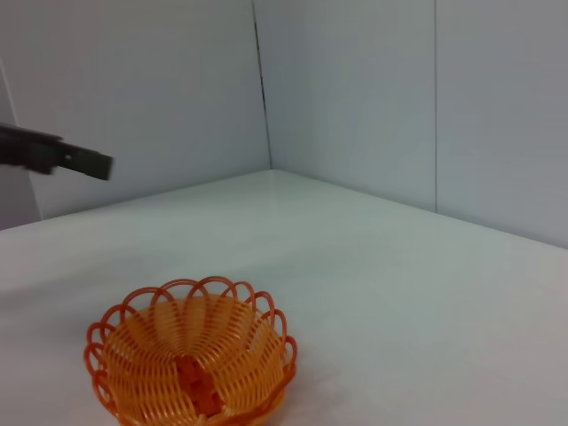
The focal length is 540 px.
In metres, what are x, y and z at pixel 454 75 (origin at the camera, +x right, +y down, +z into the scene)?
(0.185, -0.155, 0.608)

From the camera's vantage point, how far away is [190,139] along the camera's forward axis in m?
0.947

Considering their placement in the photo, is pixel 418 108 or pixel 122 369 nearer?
pixel 122 369

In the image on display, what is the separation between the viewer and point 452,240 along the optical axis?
0.581 m

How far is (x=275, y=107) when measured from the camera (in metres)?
0.976

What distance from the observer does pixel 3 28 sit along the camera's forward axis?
76.7 centimetres

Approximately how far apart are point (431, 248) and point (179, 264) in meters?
0.272

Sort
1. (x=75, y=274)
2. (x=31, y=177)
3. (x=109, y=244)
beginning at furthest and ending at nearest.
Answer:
(x=31, y=177)
(x=109, y=244)
(x=75, y=274)

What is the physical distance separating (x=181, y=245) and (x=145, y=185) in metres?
0.303

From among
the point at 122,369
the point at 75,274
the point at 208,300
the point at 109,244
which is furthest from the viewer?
the point at 109,244

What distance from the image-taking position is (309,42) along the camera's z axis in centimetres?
84.0

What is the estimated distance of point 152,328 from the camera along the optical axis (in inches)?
15.99

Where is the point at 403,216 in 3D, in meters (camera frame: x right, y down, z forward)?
(0.144, 0.002, 0.680)

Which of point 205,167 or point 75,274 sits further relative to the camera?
point 205,167

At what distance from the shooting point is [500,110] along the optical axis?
0.567m

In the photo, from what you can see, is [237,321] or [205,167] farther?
[205,167]

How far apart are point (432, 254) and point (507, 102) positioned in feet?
0.570

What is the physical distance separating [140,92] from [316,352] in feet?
2.070

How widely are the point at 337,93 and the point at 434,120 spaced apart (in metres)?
0.199

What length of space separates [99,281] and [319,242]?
0.790ft

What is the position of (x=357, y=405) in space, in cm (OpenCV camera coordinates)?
(4.2, 11.9, 33.7)

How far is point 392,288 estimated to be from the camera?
0.486 meters

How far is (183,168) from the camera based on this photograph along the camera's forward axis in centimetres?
95.0
